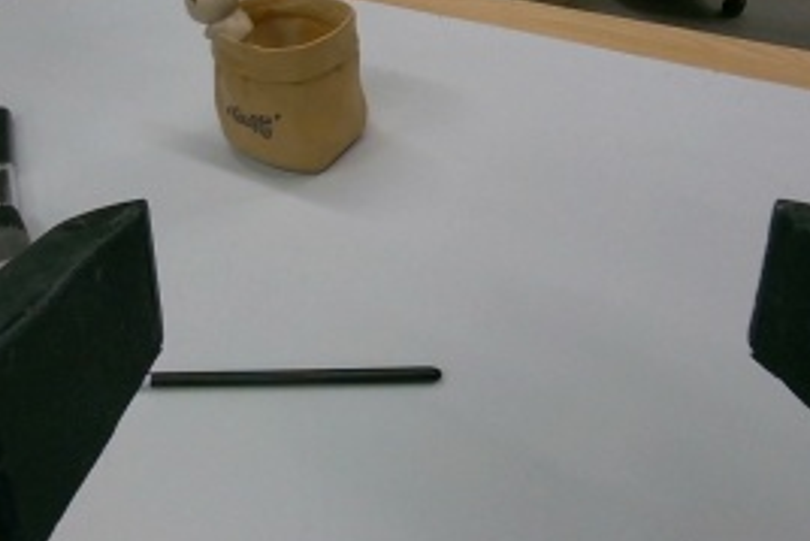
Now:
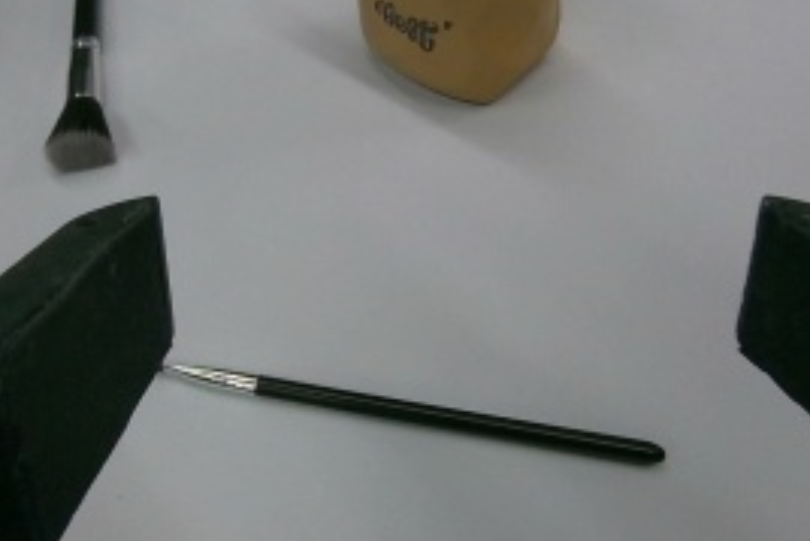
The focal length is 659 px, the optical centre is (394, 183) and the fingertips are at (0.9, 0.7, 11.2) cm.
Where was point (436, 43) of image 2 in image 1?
[272, 131]
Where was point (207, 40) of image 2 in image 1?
[101, 155]
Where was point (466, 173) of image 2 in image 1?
[306, 221]
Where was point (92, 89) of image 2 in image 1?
[10, 199]
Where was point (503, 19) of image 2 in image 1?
[316, 108]
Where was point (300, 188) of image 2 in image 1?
[180, 247]
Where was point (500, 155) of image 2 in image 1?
[330, 206]
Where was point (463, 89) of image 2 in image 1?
[299, 163]
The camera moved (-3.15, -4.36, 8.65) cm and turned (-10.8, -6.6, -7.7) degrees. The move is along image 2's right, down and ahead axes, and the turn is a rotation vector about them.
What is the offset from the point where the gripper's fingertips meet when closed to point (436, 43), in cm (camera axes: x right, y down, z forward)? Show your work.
Same point in image 1: (272, 131)
Lens distortion: small
With the camera's turn undone = (272, 131) rotated by (10.8, 6.6, 7.7) degrees = (363, -7)
Shift in x = 363 − 436 = -73 px
Pixels from centre = 363 − 394 = -31 px
Depth = (focal length × move right − pixels from centre × move ahead) ÷ shift = (659 × (-3.15) − (-31) × 8.65) ÷ (-73) = (-2075.85 − (-268.15)) ÷ (-73) = -1807.7 ÷ (-73) = 24.8 cm
Right of the camera = (x − centre x) × depth ÷ focal length = (436 − 394) × 24.8 ÷ 659 = 1.6 cm
Down from the camera = (y − centre y) × depth ÷ focal length = (43 − 183) × 24.8 ÷ 659 = -5.3 cm
Offset = (right, down, depth) − fingertips = (1.6, -5.3, 24.8) − (0.9, 0.7, 11.2) = (0.7, -6.0, 13.6) cm
Would closing now pinch that exact spot? no
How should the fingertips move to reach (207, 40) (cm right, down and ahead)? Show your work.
Same point in image 1: (101, 155)
Lens distortion: small
With the camera's turn undone = (101, 155) rotated by (10.8, 6.6, 7.7) degrees = (195, -2)
Shift in y = -2 − 40 = -42 px
Pixels from centre = -2 − 183 = -185 px
Depth = (focal length × move down − pixels from centre × move ahead) ÷ shift = (659 × (-4.36) − (-185) × 8.65) ÷ (-42) = (-2873.24 − (-1600.25)) ÷ (-42) = -1272.99 ÷ (-42) = 30.3 cm
Right of the camera = (x − centre x) × depth ÷ focal length = (207 − 394) × 30.3 ÷ 659 = -8.6 cm
Down from the camera = (y − centre y) × depth ÷ focal length = (40 − 183) × 30.3 ÷ 659 = -6.6 cm
Offset = (right, down, depth) − fingertips = (-8.6, -6.6, 30.3) − (0.9, 0.7, 11.2) = (-9.5, -7.3, 19.1) cm
Would closing now pinch that exact spot? no
